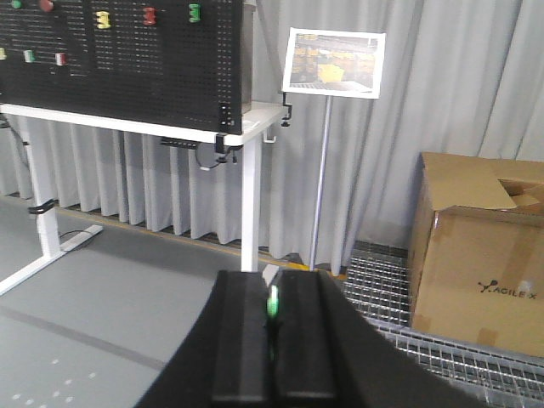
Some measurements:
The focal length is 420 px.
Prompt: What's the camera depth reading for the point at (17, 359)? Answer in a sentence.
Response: It's roughly 1.47 m from the lens.

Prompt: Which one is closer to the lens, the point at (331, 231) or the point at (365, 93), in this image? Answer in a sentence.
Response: The point at (365, 93) is nearer.

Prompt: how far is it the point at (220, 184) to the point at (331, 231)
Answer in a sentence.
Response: The distance is about 0.59 m.

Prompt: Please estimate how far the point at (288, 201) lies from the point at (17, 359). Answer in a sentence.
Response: I get 1.23 m.

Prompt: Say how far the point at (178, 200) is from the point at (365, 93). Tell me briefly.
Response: 1.24 m or so.

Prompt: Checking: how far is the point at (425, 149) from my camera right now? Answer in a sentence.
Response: It's about 1.81 m away.

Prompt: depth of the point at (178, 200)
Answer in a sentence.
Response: It's 2.16 m away.

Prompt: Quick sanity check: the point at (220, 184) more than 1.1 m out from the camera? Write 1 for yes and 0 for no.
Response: 1

